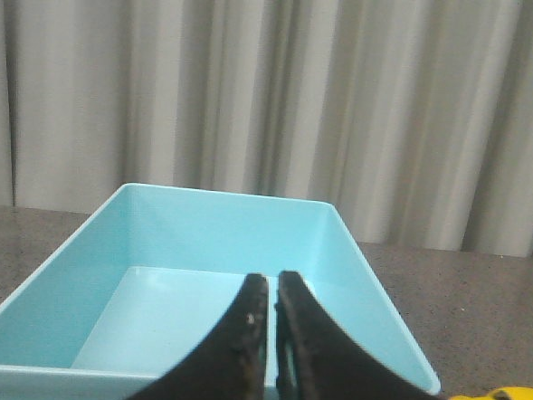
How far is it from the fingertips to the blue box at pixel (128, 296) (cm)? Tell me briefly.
Distance is 37.9 centimeters.
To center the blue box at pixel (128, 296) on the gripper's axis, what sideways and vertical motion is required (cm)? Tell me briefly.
You'd move 14.3 centimeters to the left and 18.2 centimeters down.
